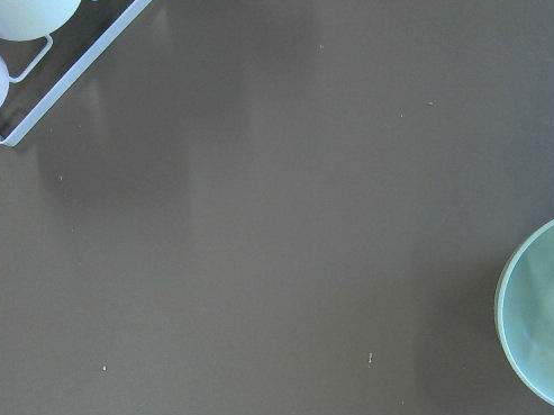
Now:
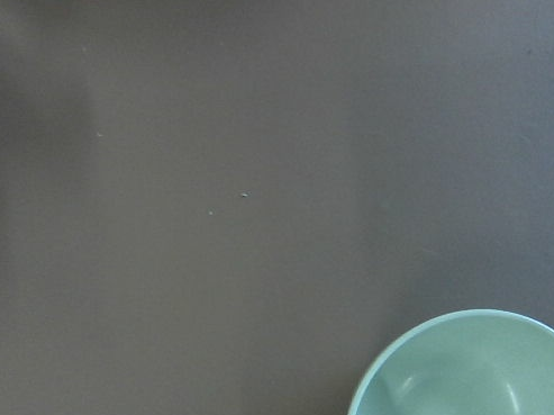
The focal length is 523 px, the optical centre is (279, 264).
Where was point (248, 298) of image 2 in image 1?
[433, 194]
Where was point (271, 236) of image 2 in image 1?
[455, 150]
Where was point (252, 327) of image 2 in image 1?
[433, 215]
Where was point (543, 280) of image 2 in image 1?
out of view
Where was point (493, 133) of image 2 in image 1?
out of view
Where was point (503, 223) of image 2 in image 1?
out of view
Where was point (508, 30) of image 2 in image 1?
out of view
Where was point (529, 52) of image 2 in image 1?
out of view
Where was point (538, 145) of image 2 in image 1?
out of view
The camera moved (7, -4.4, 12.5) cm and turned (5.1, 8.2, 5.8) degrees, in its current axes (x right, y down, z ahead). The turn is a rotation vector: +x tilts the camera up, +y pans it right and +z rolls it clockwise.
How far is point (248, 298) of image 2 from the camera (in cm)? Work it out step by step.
In image 1: (433, 194)
Lens distortion: small
With the camera's turn undone = (433, 194) rotated by (-5.1, -8.2, -5.8) degrees = (348, 231)
Disparity in x = 348 - 248 = 100 px
Pixels from centre = 348 - 279 = 69 px
Depth = (focal length * move right - pixels from centre * move ahead) / disparity = (523 * 7 - 69 * 12.5) / 100 = (3661 - 862.5) / 100 = 2798.5 / 100 = 28.0 cm
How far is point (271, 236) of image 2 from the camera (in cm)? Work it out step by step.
In image 1: (455, 150)
Lens distortion: small
With the camera's turn undone = (455, 150) rotated by (-5.1, -8.2, -5.8) degrees = (364, 188)
Disparity in x = 364 - 271 = 93 px
Pixels from centre = 364 - 279 = 85 px
Depth = (focal length * move right - pixels from centre * move ahead) / disparity = (523 * 7 - 85 * 12.5) / 93 = (3661 - 1062.5) / 93 = 2598.5 / 93 = 27.9 cm
